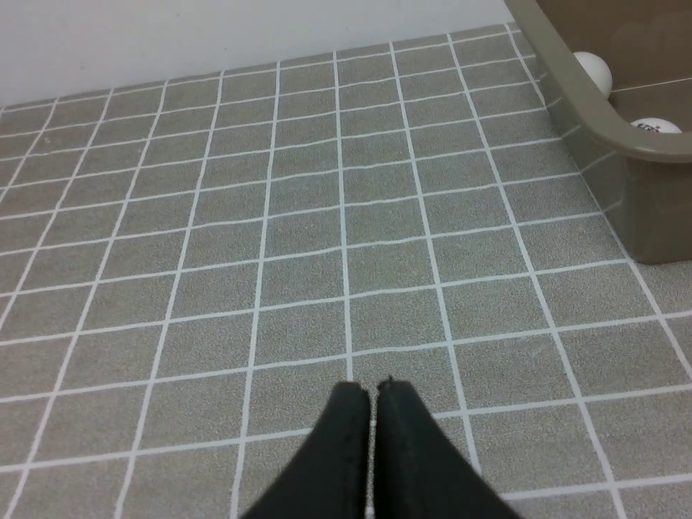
camera depth of the spot at column 234, row 480 (inches) ... 10
dist the spot at column 155, row 37 to the spot at column 124, row 204 (inches) ... 8
the spot at column 124, row 204/the spot at column 272, row 72 closer to camera ... spot at column 124, row 204
the spot at column 52, row 54 camera range (inches) ... 22
deeper of the spot at column 155, row 37 and the spot at column 221, row 411 ... spot at column 155, row 37
camera-to-spot at column 484, row 91 distance (inches) ... 19
the spot at column 234, row 480 to the spot at column 272, row 72 straight line (inches) ... 15
